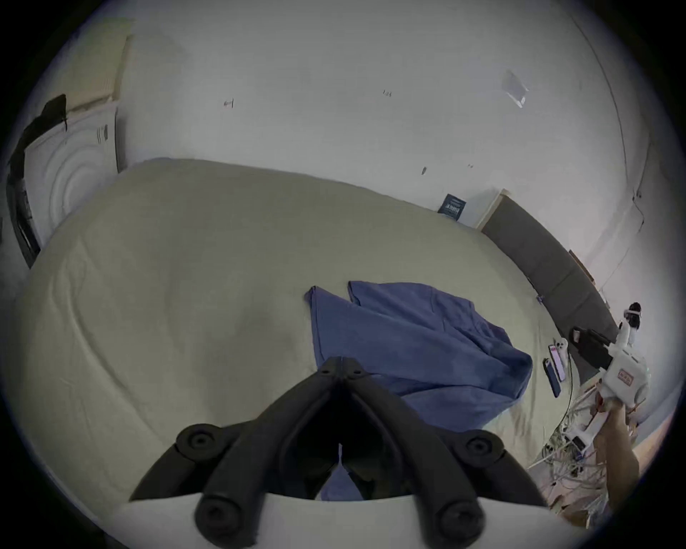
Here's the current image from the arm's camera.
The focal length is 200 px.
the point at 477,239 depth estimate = 0.920 metres
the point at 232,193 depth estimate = 0.490 metres
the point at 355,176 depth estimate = 0.897 metres
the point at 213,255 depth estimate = 0.314 metres
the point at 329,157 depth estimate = 0.808 metres
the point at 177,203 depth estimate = 0.378 metres
